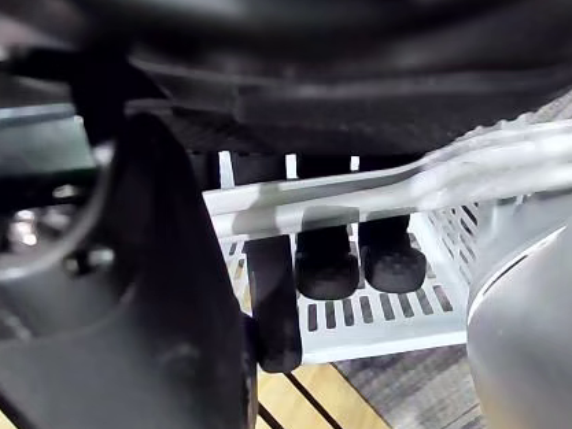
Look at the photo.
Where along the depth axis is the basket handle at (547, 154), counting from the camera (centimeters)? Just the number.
8.0
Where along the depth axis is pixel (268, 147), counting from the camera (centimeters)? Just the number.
6.8
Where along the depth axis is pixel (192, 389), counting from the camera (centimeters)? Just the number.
6.6
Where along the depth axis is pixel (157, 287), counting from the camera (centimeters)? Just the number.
5.4
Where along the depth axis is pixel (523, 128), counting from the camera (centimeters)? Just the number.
8.3
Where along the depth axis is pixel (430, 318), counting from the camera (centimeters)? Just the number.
27.0
